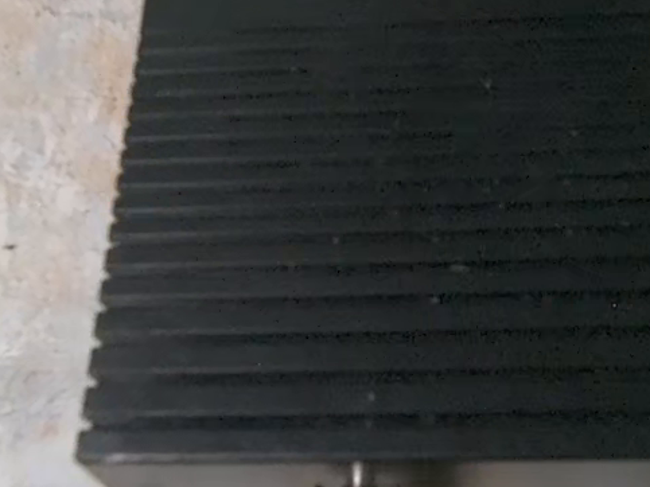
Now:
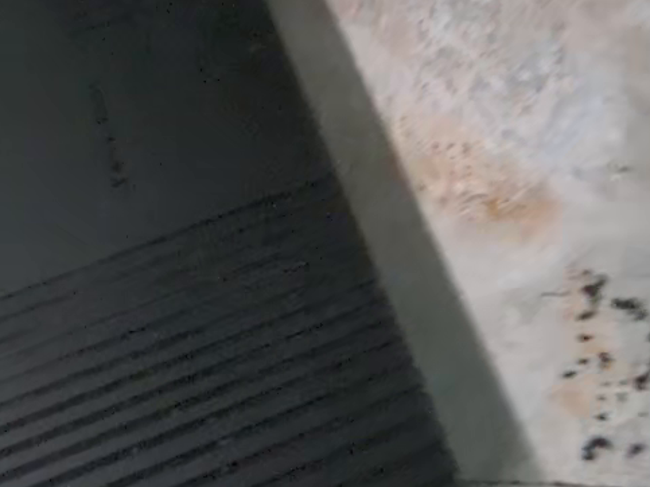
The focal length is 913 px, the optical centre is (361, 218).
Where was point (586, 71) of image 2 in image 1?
out of view
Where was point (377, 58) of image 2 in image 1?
hidden
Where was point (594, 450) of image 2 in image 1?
out of view
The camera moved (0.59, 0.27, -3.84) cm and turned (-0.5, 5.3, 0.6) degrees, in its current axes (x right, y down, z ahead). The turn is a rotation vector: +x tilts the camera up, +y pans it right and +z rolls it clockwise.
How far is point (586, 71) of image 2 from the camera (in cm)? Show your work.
Same point in image 1: out of view, so can't triangulate
Estimated depth ≈ 17.9 cm
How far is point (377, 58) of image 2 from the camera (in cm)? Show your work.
Same point in image 1: hidden, so can't triangulate
Estimated depth ≈ 18.0 cm
